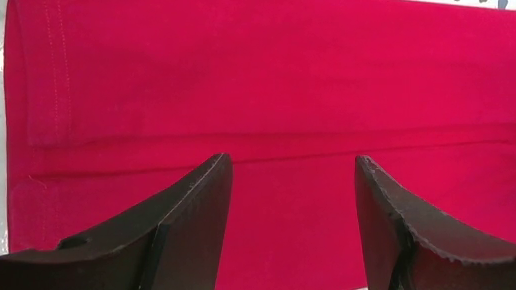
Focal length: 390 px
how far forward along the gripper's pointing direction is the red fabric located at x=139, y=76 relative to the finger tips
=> ~10.1 centimetres
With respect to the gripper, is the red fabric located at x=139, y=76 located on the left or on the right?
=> left
